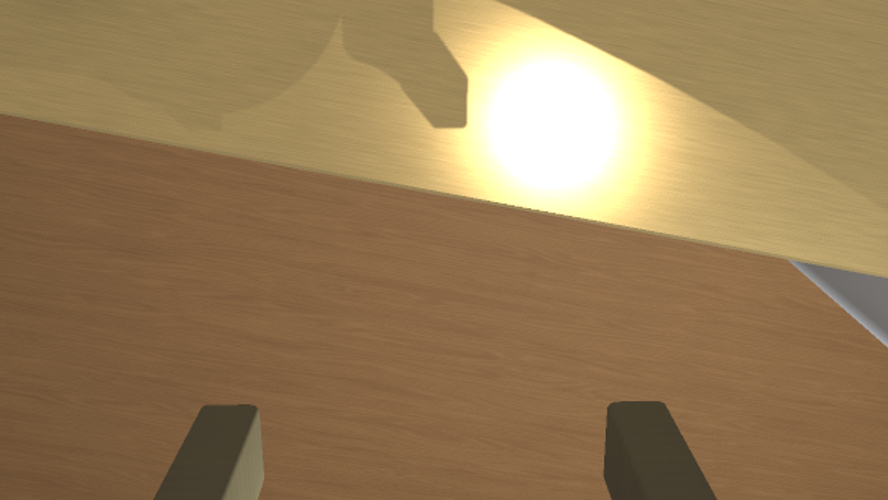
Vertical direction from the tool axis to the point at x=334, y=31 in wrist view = up
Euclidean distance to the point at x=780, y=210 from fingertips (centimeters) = 19.1
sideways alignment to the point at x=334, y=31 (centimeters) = left 3.3
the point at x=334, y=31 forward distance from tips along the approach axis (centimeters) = 13.6
